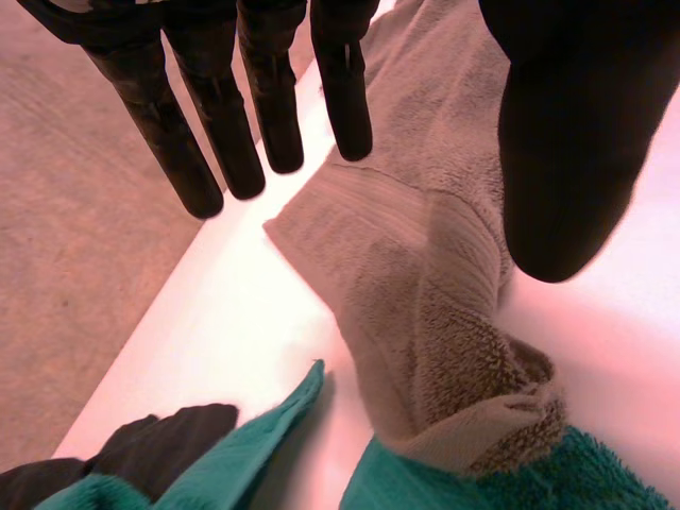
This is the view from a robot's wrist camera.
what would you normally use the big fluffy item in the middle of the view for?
It's normally used for drying things off, like hands or skin.
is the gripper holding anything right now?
No, its fingers are open over the table and don't appear to be gripping anything.
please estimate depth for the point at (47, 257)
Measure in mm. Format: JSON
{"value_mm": 571}
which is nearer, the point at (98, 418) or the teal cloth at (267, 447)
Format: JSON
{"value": "teal cloth at (267, 447)"}
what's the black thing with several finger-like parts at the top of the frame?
a robotic hand
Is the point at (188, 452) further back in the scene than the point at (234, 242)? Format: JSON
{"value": false}
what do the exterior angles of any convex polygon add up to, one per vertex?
They always add up to 360 degrees.
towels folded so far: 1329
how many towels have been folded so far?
1329 towels
